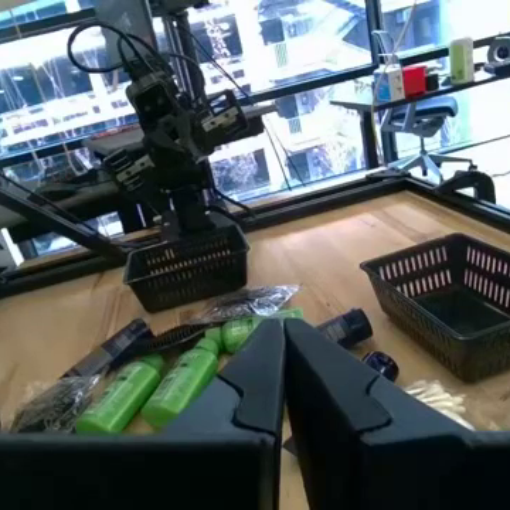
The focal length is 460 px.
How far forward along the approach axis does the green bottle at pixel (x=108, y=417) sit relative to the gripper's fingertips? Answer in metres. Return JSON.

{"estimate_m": 0.198}

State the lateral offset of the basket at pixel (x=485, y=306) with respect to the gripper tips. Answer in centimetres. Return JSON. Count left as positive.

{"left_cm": -21.1}

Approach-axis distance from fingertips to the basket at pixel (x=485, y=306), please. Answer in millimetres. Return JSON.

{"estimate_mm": 283}

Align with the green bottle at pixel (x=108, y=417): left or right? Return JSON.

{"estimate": "left"}

